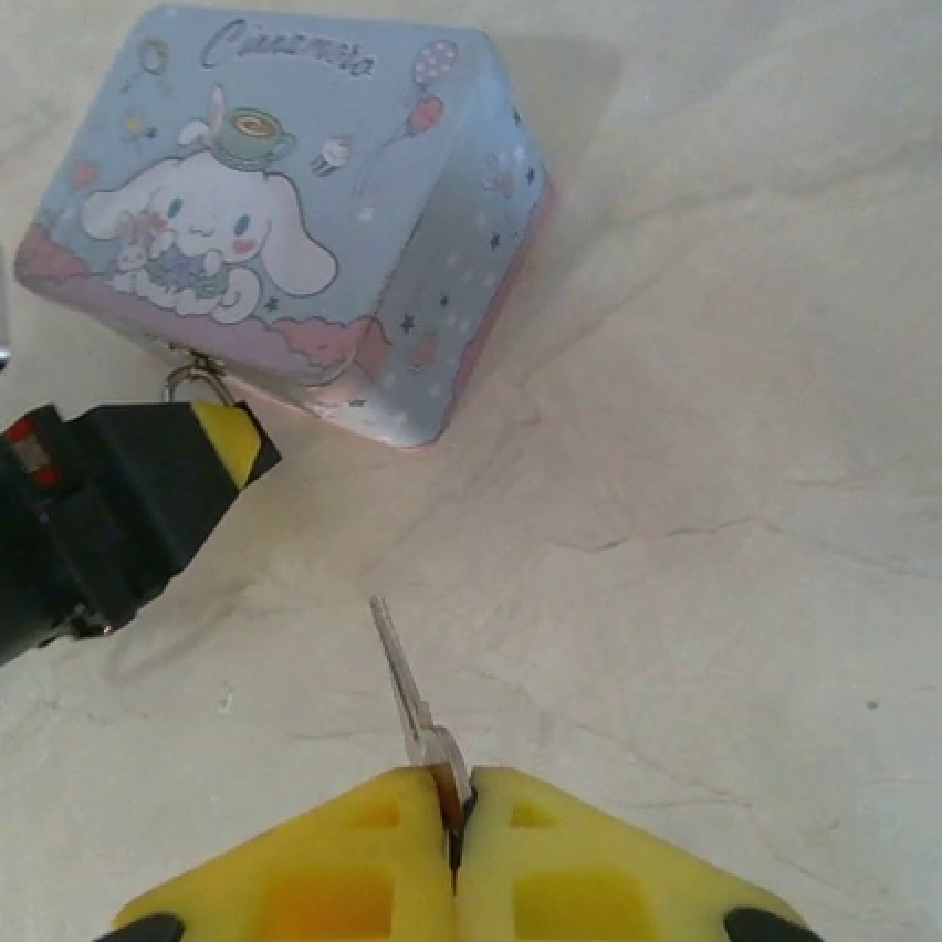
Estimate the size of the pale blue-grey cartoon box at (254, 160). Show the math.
True size ≈ 17.2 cm
Edges: (101, 91), (512, 278)
Apparent size = √((512 - 101)² + (278 - 91)²) = 452 px
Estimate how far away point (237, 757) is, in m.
0.325
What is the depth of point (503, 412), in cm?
32.0
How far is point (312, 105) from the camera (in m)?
0.285
